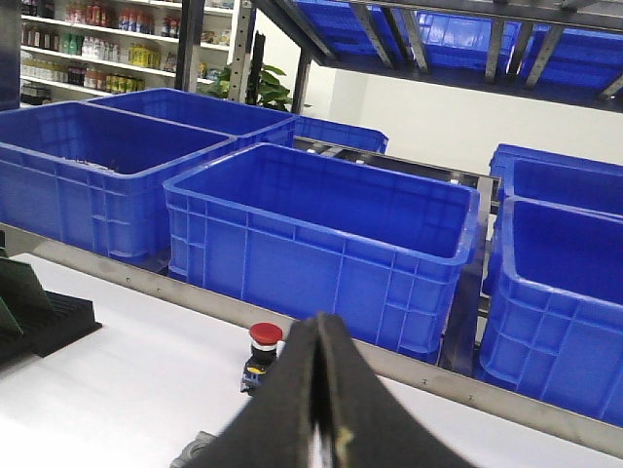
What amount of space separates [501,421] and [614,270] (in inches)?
14.66

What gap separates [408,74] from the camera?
93.84 inches

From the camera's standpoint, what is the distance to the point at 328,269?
2.061 ft

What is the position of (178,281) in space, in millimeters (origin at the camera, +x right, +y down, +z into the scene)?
(-195, 87, 719)

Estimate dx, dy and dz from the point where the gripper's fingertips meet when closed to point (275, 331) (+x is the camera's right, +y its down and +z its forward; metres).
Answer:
(-0.040, 0.092, 0.429)

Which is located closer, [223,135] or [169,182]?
[169,182]

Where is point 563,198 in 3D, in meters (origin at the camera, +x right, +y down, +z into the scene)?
(0.561, -0.054, 1.065)

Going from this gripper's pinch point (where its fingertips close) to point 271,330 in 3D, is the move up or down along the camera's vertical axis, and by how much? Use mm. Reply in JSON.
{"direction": "down", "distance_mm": 90}

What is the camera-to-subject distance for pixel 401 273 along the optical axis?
590mm

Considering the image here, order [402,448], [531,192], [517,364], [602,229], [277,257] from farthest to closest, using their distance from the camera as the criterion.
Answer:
[531,192] > [602,229] > [277,257] > [517,364] > [402,448]

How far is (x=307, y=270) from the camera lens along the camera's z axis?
2.104ft

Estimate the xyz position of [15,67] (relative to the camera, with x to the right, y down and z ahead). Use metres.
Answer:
(-0.593, -0.313, 0.977)

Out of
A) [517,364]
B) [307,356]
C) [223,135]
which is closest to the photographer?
[307,356]

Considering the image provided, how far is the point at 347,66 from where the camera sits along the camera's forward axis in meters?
2.495

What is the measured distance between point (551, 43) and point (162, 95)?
3.925ft

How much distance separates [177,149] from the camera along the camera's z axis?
3.350 feet

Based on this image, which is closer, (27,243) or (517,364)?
(517,364)

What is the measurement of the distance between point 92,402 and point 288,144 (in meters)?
0.813

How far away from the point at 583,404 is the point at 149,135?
2.979 feet

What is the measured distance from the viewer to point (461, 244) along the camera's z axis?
61.4cm

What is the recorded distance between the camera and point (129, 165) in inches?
42.56

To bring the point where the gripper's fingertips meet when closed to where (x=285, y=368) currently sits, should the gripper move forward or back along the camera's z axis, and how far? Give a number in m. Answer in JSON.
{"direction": "back", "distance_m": 0.028}

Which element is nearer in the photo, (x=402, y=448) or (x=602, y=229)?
(x=402, y=448)

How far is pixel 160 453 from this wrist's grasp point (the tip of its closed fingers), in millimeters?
403

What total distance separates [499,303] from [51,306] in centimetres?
54.0

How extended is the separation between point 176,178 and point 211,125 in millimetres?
667

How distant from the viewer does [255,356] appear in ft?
1.779
